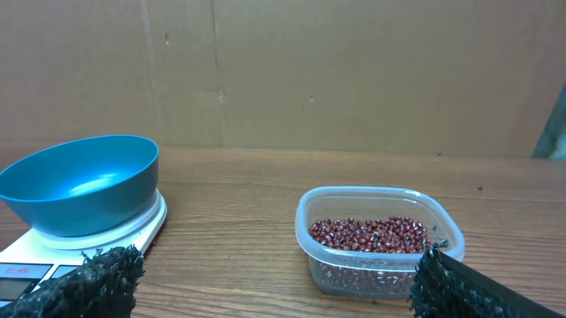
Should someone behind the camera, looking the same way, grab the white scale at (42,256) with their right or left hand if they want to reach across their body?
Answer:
right
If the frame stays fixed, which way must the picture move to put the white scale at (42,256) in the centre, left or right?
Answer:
right
